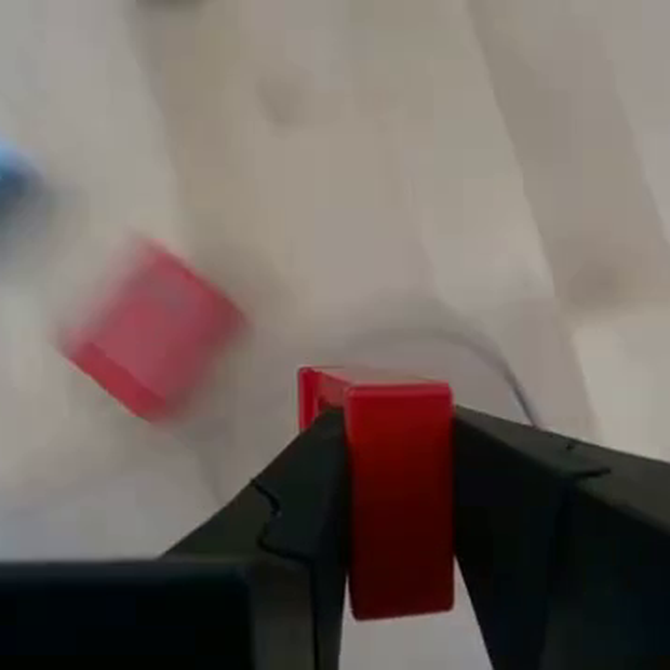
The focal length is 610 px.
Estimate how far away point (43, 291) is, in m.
0.26
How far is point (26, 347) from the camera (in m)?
0.26
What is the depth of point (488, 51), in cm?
24.5
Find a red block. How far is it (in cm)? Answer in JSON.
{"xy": [401, 488], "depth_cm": 8.5}
